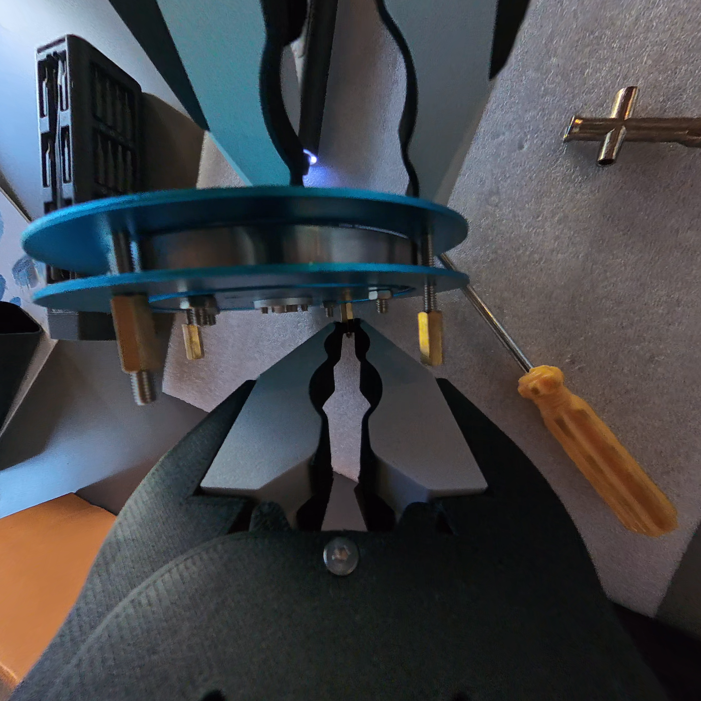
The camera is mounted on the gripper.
Looking at this photo, would you say point x=240, y=394 is nearer to the camera than point x=420, y=521? Answer yes or no.
no
i need the depth for point x=561, y=432
Tell me briefly.
5 in from the camera.
Which of point x=413, y=144 and point x=61, y=57 is at the front, depth-wise? Tell me briefly.
Point x=413, y=144, by the look of it.
Point x=606, y=220 further away than point x=31, y=124? Answer yes or no.
no
